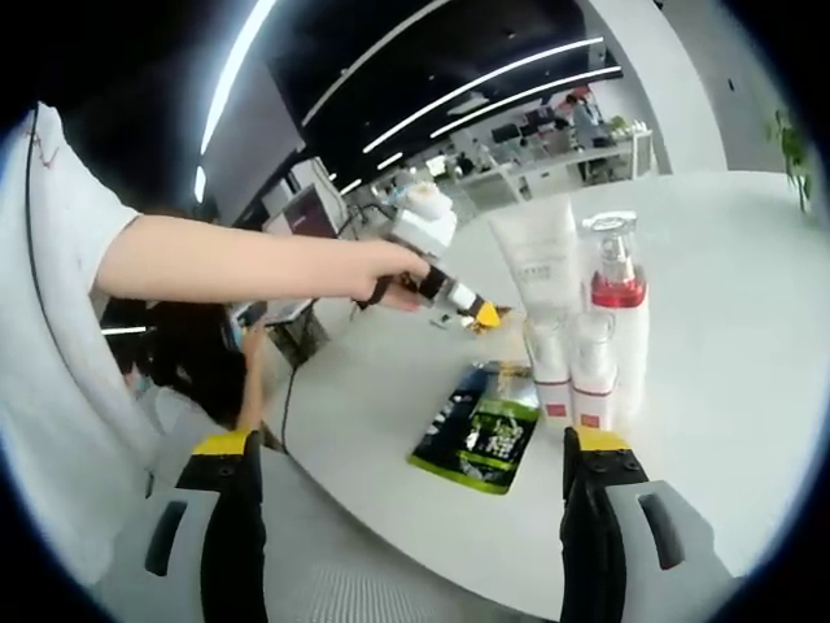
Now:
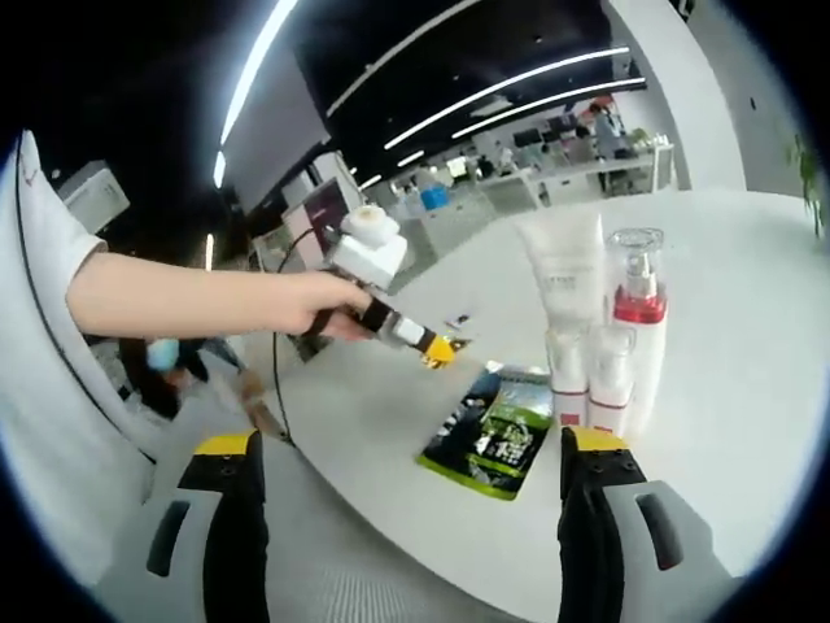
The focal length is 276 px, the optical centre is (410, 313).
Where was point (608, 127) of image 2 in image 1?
[586, 117]
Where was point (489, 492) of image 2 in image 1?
[482, 487]
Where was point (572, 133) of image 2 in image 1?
[550, 125]
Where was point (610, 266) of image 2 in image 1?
[584, 253]
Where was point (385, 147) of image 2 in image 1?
[364, 150]
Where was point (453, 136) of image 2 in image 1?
[431, 136]
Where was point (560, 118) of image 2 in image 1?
[538, 111]
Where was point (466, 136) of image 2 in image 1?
[444, 135]
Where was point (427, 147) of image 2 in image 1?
[405, 148]
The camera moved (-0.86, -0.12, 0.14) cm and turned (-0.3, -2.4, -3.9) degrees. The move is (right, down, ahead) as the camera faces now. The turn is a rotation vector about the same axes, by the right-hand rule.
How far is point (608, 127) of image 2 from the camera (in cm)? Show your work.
Same point in image 1: (586, 117)
Lens distortion: too large to triangulate
Depth by eye ≈ 244.2 cm
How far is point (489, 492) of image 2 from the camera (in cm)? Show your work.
Same point in image 1: (482, 487)
Lens distortion: too large to triangulate
Depth by eye ≈ 19.0 cm
